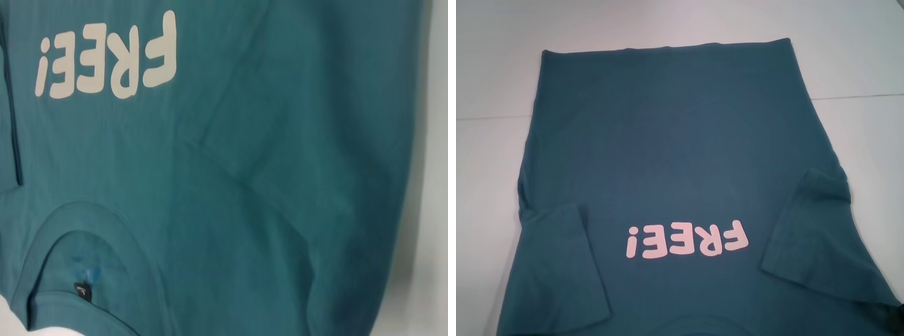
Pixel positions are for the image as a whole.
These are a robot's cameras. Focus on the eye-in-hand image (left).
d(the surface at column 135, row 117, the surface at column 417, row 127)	0.187 m
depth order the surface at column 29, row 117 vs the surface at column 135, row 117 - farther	the surface at column 29, row 117
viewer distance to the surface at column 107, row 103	0.322 m
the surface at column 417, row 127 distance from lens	0.195 m
